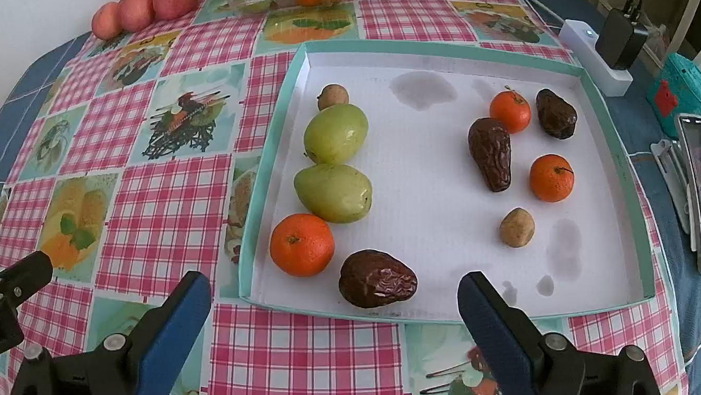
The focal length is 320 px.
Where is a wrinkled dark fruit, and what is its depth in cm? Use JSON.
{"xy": [373, 278], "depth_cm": 17.4}
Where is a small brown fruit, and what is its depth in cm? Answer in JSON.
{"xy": [518, 226], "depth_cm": 18.6}
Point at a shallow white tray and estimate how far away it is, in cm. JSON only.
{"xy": [434, 214], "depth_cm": 21.9}
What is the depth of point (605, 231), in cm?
19.1
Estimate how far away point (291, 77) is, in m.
0.271
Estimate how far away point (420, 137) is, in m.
0.252
